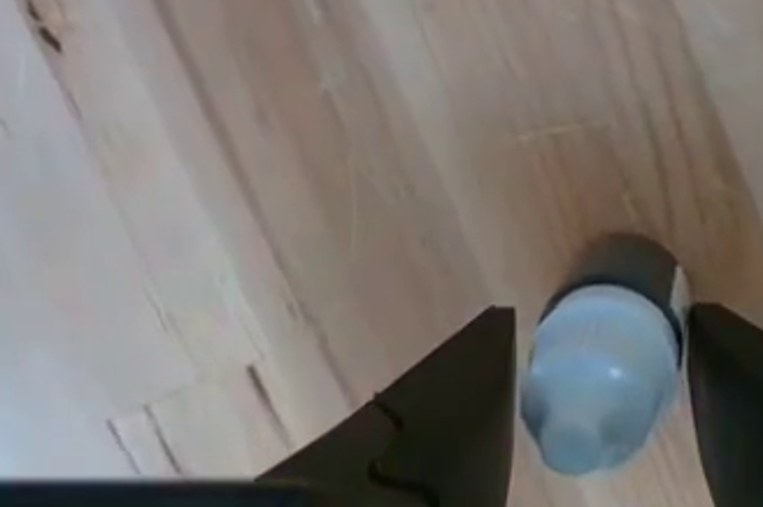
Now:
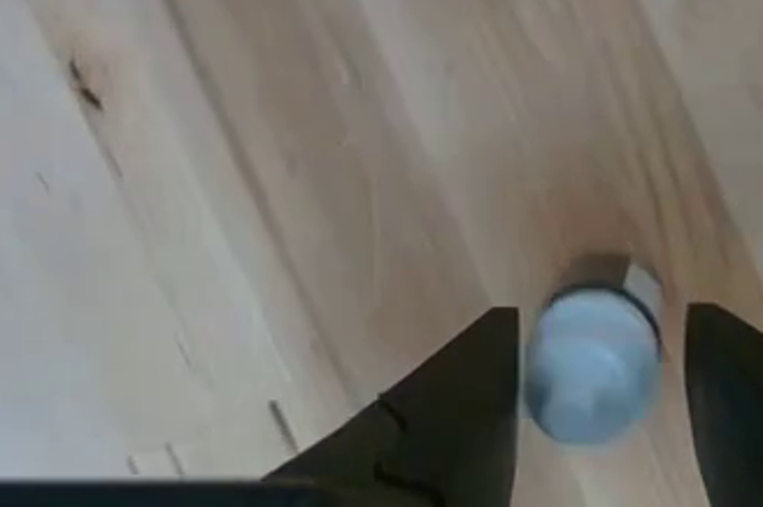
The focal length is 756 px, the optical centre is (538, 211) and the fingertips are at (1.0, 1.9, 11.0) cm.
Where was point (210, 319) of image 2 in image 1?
[182, 278]
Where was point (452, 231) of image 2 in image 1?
[437, 191]
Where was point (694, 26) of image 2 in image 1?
out of view
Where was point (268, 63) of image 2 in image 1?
out of view
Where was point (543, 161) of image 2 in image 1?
[536, 118]
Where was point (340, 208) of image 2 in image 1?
[314, 161]
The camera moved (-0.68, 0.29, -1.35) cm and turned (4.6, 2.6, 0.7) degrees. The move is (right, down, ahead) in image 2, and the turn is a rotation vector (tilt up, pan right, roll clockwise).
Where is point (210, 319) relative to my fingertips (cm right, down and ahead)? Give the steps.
Same point in image 1: (182, 278)
Lens distortion: small
Without the rotation = (182, 278) rotated by (-4.6, -2.6, -0.7) degrees = (136, 347)
Disparity in x = 136 - 210 = -74 px
Pixels from centre = 136 - 538 = -402 px
Depth = (focal length * move right - pixels from centre * move ahead) / disparity = (756 * (-0.68) - (-402) * (-1.35)) / (-74) = (-514.08 - 542.7) / (-74) = -1056.78 / (-74) = 14.3 cm
Right of the camera = (x - centre x) * depth / focal length = (210 - 538) * 14.3 / 756 = -6.2 cm
Down from the camera = (y - centre y) * depth / focal length = (319 - 211) * 14.3 / 756 = 2.0 cm
From the fingertips = (right, down, depth) - fingertips = (-6.2, 2.0, 14.3) - (1.0, 1.9, 11.0) = (-7.2, 0.1, 3.3) cm
Between the fingers? no
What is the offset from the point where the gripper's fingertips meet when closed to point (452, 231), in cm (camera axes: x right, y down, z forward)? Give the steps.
Same point in image 1: (437, 191)
Lens distortion: small
Without the rotation = (437, 191) rotated by (-4.6, -2.6, -0.7) degrees = (402, 253)
Disparity in x = 402 - 452 = -50 px
Pixels from centre = 402 - 538 = -136 px
Depth = (focal length * move right - pixels from centre * move ahead) / disparity = (756 * (-0.68) - (-136) * (-1.35)) / (-50) = (-514.08 - 183.6) / (-50) = -697.68 / (-50) = 14.0 cm
Right of the camera = (x - centre x) * depth / focal length = (452 - 538) * 14.0 / 756 = -1.6 cm
Down from the camera = (y - centre y) * depth / focal length = (231 - 211) * 14.0 / 756 = 0.4 cm
From the fingertips = (right, down, depth) - fingertips = (-1.6, 0.4, 14.0) - (1.0, 1.9, 11.0) = (-2.6, -1.5, 3.0) cm
Between the fingers? no
